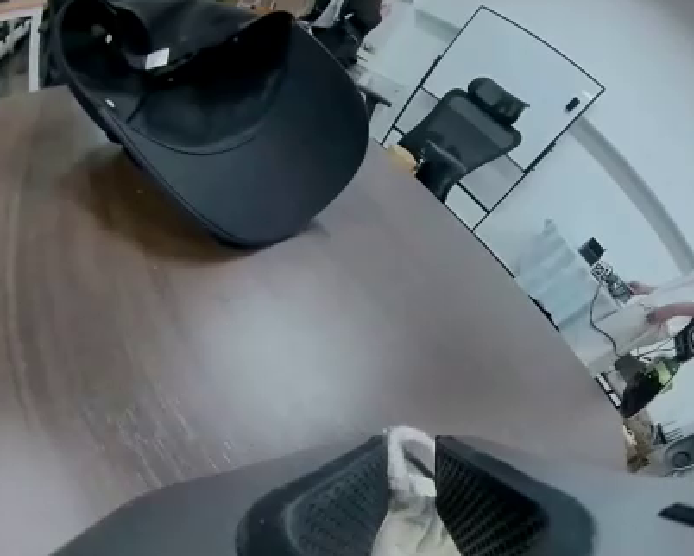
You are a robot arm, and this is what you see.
Query: What depth does the camera see pixel <415, 111> at in inches? Round it. Number only.
Result: 84
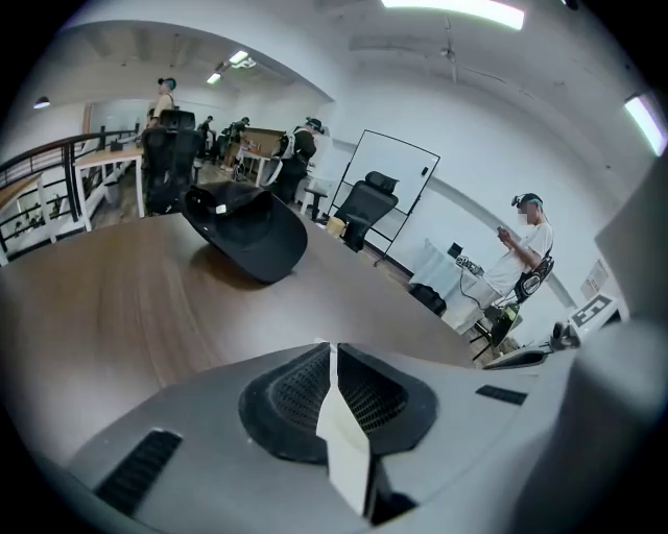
Query: What depth does the camera see pixel <312, 161> at in inches? Round it. Number only.
Result: 105
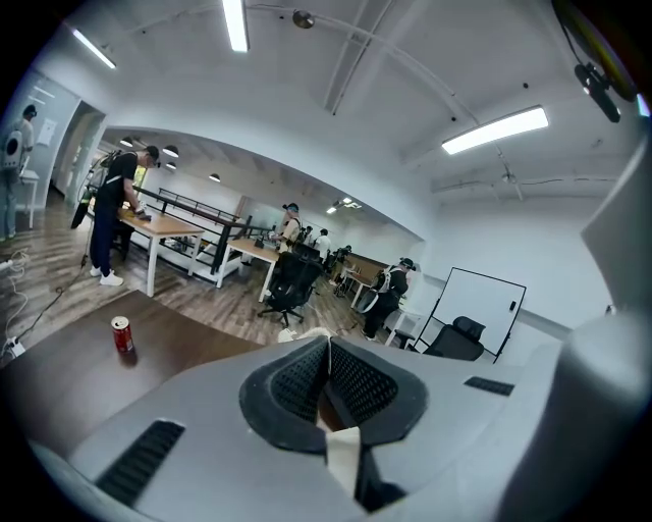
Query: What depth does the camera see pixel <325, 210> at in inches? Round it. Number only.
Result: 196
